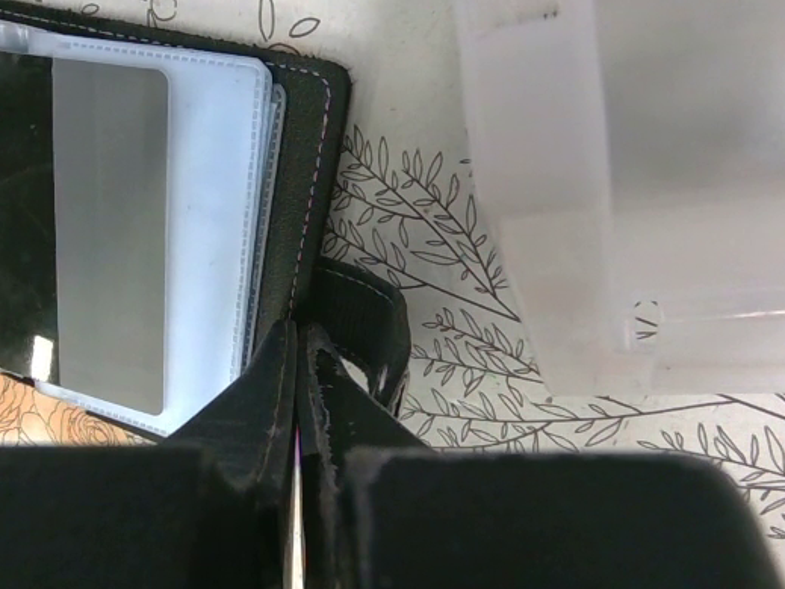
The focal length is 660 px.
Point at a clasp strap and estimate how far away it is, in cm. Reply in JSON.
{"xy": [369, 320], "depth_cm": 14.2}
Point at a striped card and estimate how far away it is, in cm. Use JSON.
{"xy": [96, 229], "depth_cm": 15.6}
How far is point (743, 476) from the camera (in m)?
0.126
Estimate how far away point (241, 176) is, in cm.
13.9
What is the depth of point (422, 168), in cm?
13.4
